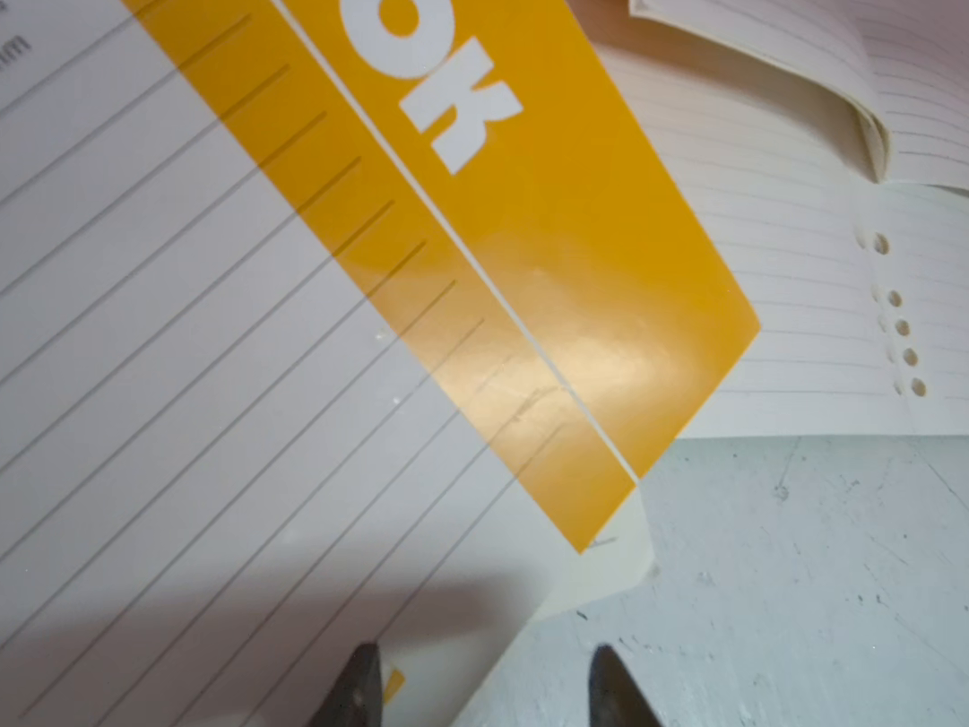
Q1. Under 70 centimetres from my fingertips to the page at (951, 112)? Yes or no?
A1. Yes

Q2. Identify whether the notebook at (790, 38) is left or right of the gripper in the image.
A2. Right

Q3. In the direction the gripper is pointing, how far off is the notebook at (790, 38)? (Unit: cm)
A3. Around 13.7 centimetres

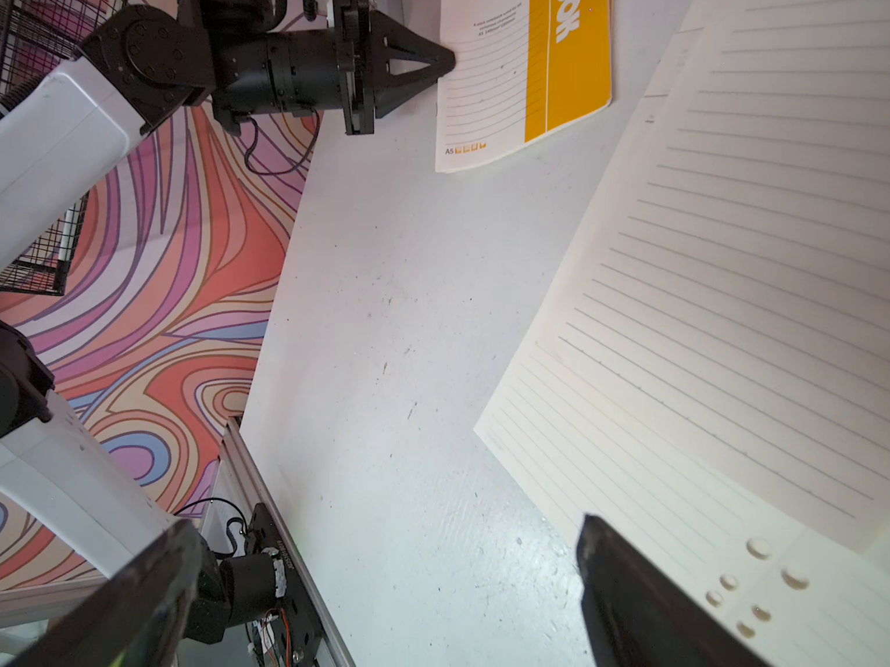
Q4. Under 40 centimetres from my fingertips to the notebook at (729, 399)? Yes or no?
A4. Yes

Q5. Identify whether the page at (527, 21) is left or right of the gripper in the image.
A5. Right

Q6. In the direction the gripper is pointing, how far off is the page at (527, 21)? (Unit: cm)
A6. Around 32.5 centimetres

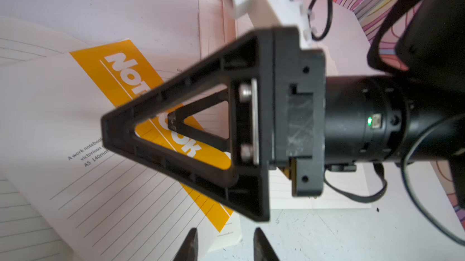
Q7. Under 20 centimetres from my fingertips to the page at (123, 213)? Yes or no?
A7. Yes

